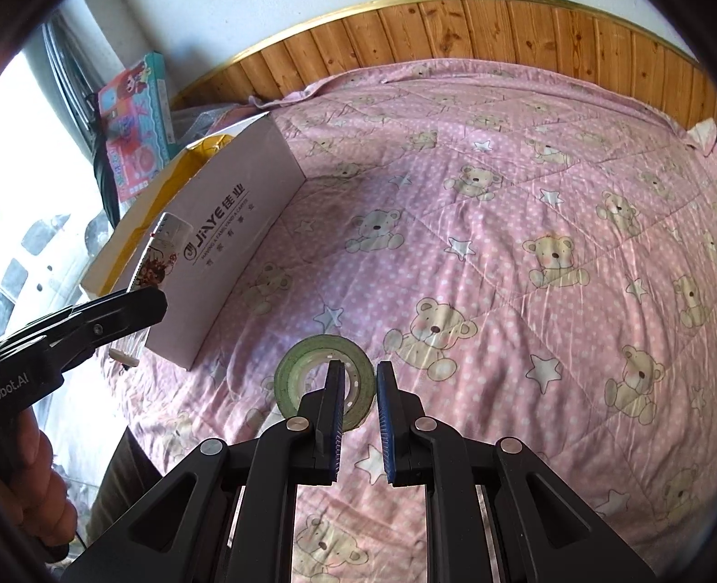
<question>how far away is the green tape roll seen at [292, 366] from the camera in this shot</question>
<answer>about 127 mm</answer>
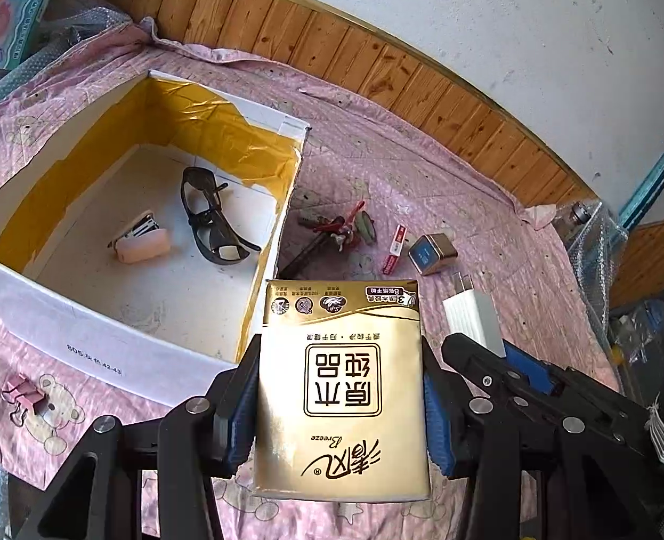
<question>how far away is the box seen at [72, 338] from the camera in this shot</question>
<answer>about 162 mm</answer>
